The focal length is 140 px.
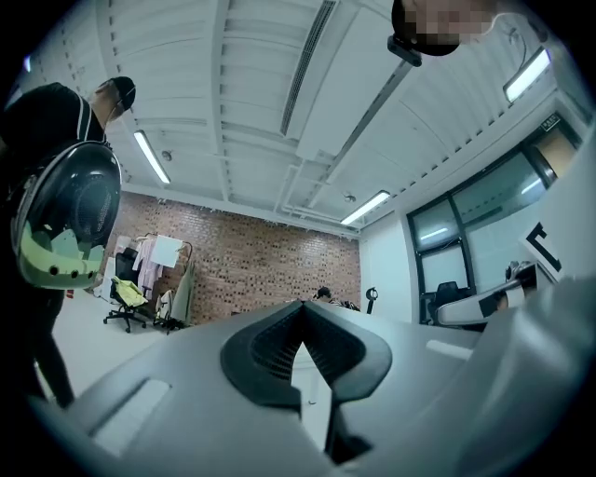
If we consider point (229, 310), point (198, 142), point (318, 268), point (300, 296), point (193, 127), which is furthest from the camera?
point (318, 268)

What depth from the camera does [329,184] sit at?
2.186 metres

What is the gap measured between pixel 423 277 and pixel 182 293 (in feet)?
13.719

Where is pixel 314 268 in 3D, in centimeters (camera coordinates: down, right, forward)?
(75.5, 32.6, 302.0)

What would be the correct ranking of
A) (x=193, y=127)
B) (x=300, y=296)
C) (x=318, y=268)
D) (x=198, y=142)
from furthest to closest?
(x=318, y=268) > (x=300, y=296) > (x=198, y=142) > (x=193, y=127)

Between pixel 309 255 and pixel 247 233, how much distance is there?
4.702ft

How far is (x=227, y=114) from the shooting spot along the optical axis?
134.3cm

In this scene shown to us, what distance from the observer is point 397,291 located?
7.324 feet

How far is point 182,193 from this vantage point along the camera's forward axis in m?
2.581

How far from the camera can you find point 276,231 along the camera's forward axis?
3038 mm

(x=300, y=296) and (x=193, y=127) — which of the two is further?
(x=300, y=296)

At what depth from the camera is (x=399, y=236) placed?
8.062ft

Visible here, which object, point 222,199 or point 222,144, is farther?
point 222,199

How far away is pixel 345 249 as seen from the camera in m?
3.463

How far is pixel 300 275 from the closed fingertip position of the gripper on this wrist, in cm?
287.6

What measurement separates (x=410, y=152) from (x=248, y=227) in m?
3.197

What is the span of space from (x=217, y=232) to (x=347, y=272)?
3.072 m

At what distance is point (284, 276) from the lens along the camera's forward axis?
2.766 metres

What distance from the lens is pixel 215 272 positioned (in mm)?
2366

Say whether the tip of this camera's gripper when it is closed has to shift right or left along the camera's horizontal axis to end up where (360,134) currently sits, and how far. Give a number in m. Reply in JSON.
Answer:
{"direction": "right", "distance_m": 0.730}

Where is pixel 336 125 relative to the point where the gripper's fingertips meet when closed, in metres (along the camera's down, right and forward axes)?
(-1.195, 0.379, 1.111)

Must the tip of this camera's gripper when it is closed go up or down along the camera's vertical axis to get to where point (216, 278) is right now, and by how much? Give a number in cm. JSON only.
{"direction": "down", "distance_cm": 76.3}

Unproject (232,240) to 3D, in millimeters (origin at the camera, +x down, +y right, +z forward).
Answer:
(127, -1351, 2663)

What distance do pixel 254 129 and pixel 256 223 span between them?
1.837m

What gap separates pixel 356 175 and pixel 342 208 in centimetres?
100.5

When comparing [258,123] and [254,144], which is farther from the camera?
[254,144]

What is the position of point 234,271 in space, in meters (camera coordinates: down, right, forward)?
(0.708, -1.244, 2.487)
